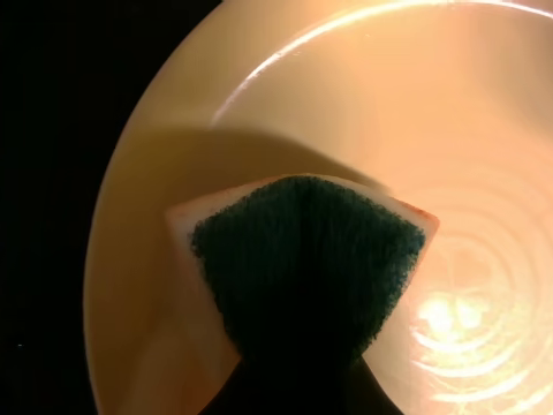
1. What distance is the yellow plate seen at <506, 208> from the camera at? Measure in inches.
4
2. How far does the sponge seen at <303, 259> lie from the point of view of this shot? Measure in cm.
7
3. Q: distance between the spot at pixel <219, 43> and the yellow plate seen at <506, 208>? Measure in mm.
87
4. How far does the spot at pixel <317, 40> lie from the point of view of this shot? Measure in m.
0.10
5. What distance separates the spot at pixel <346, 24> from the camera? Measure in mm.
98
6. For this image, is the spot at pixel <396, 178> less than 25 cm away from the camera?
yes
